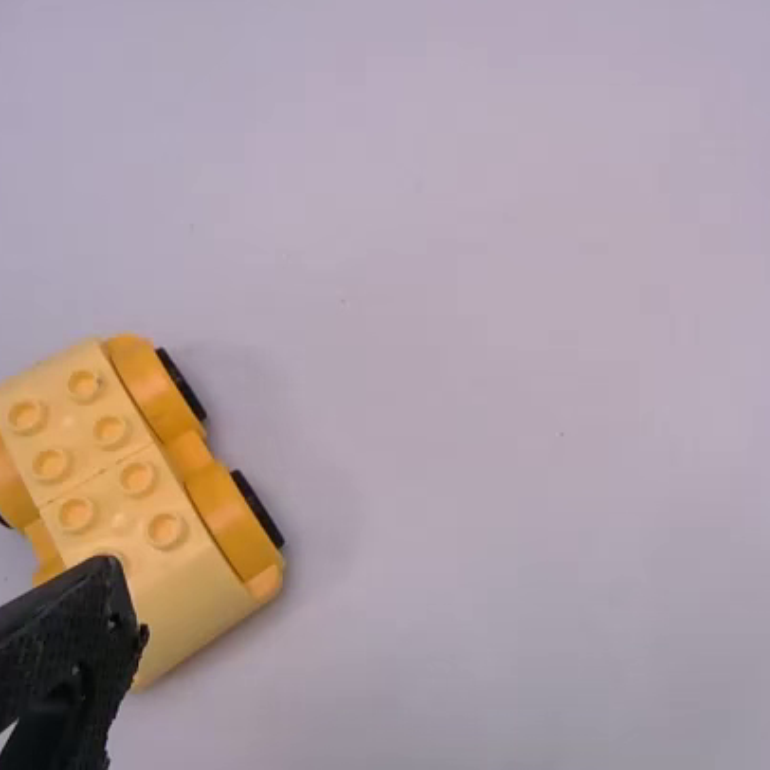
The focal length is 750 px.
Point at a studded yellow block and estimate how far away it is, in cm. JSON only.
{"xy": [90, 458], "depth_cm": 19.1}
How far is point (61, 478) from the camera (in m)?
0.188
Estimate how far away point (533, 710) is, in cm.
21.0
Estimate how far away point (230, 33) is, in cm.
32.2
